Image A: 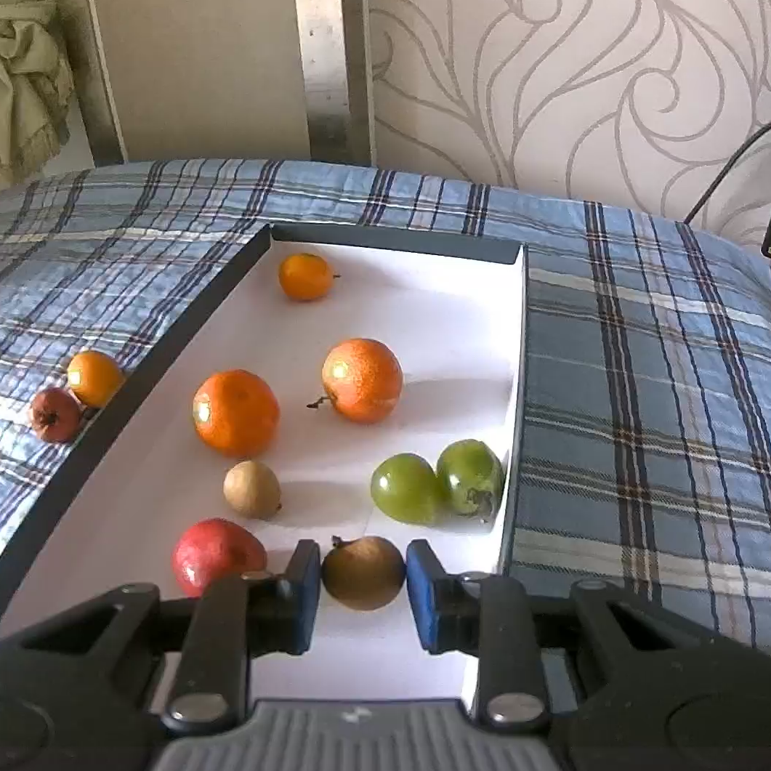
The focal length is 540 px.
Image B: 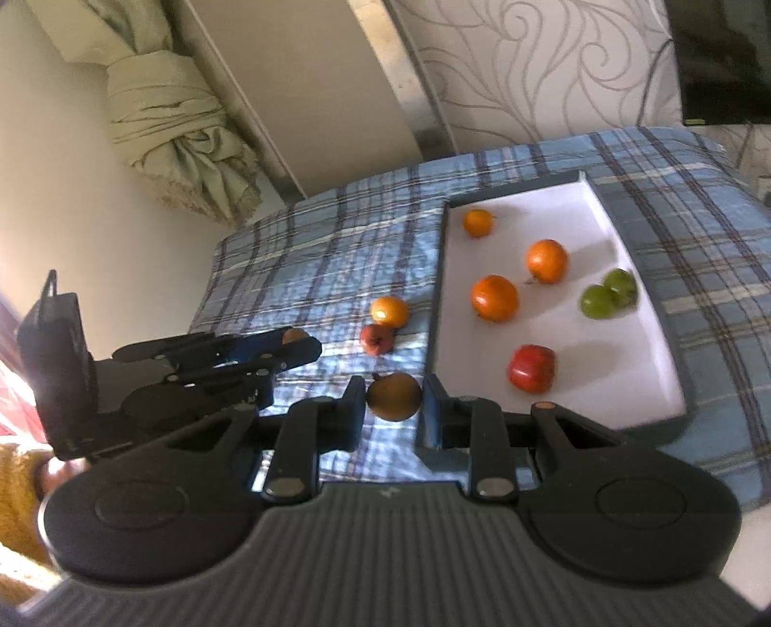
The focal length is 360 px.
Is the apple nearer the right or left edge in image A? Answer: left
